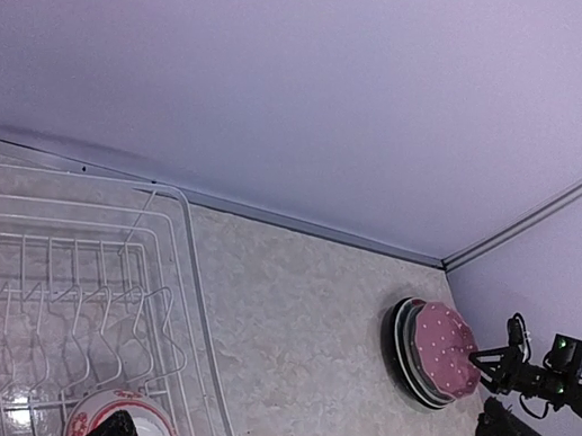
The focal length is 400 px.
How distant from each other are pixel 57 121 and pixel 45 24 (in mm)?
138

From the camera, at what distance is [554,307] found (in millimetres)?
770

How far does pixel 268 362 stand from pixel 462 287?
2.265 ft

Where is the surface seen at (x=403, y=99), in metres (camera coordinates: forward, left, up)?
(0.489, -0.145, 0.155)

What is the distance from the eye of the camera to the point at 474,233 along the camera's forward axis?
89.7cm

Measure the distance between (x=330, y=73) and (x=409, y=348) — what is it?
45.2 centimetres

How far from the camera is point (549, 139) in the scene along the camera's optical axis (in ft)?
1.980

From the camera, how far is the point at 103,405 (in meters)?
0.288

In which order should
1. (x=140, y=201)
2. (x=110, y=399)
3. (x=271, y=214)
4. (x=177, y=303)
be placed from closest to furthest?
(x=110, y=399), (x=177, y=303), (x=140, y=201), (x=271, y=214)

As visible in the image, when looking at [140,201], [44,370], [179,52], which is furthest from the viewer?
[140,201]

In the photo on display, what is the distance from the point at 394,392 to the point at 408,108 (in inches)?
17.85

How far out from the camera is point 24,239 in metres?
0.367

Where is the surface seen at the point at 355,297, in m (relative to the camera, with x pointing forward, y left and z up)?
(0.675, -0.111, -0.138)

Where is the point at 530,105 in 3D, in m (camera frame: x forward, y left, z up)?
(0.522, -0.368, 0.178)

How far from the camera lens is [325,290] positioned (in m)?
0.637

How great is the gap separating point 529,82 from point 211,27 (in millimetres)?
434

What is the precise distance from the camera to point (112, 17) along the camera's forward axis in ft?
1.064

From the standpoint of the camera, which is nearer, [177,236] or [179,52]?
[179,52]

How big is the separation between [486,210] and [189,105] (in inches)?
26.10

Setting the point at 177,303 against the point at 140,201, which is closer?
the point at 177,303

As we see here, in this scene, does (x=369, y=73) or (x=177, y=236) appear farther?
(x=177, y=236)

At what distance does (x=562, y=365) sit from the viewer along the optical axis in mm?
558

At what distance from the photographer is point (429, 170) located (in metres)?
0.638
